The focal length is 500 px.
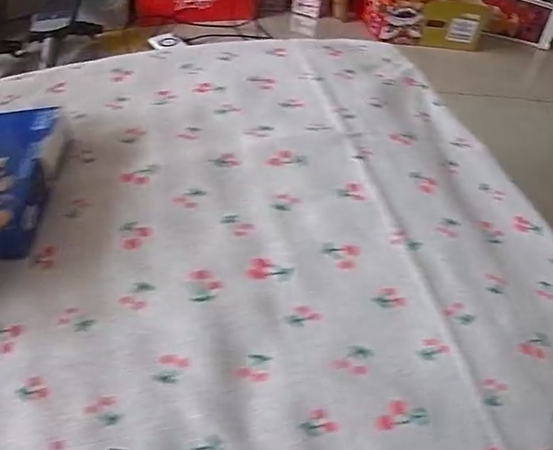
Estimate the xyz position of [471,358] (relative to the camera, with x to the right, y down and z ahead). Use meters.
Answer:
(0.082, 0.055, 0.196)

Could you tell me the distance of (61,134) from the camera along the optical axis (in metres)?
0.259

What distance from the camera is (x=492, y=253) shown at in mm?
244

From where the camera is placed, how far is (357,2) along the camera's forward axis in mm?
1147

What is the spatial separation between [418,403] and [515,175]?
75.4 cm

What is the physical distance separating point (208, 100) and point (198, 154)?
52 mm

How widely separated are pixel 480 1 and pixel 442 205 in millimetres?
1134

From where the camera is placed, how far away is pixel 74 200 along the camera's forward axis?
244 millimetres

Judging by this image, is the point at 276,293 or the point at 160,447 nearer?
the point at 160,447

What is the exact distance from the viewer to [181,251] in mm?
225

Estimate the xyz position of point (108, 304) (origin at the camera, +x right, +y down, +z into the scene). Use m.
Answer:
(-0.072, 0.031, 0.205)

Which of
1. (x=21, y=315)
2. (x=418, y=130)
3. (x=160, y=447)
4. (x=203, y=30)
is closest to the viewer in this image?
(x=160, y=447)

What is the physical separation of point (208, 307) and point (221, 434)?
55mm

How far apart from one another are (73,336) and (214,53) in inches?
9.09

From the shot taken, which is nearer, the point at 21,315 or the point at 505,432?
the point at 505,432

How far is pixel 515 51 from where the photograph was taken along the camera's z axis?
4.016ft

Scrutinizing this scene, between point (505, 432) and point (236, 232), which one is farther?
point (236, 232)

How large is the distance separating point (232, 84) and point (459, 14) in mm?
985

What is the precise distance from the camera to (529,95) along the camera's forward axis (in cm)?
105.2

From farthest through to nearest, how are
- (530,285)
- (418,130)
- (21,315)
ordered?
(418,130), (530,285), (21,315)

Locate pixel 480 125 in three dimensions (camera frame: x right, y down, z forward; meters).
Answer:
(0.391, -0.208, 0.916)

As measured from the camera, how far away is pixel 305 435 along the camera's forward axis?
17.0 centimetres

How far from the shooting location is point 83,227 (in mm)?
233
